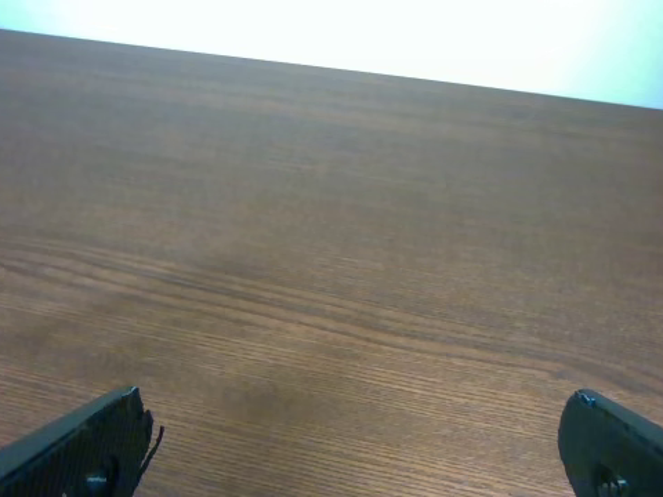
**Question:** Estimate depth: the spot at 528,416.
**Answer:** 9.5 inches

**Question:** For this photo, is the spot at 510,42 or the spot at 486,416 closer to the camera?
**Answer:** The spot at 486,416

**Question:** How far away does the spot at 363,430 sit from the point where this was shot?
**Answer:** 9.3 inches

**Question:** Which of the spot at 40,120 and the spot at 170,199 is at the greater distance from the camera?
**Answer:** The spot at 40,120

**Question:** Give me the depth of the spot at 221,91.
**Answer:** 21.0 inches

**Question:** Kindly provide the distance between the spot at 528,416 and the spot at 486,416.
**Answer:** 0.9 inches

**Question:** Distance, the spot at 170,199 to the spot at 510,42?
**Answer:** 17.0 inches

